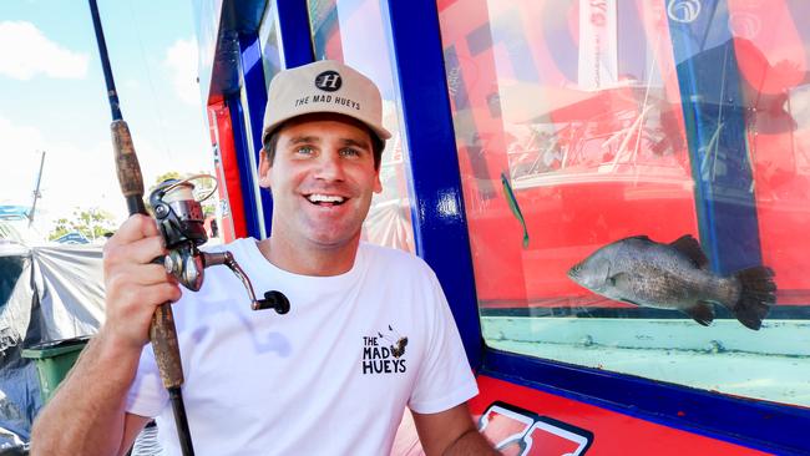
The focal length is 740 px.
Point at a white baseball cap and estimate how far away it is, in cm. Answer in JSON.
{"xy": [323, 96], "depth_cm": 110.3}
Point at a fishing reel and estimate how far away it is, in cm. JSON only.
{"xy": [192, 236], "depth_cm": 82.3}
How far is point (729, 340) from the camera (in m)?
0.964
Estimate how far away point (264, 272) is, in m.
1.105
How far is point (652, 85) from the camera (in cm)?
104.2
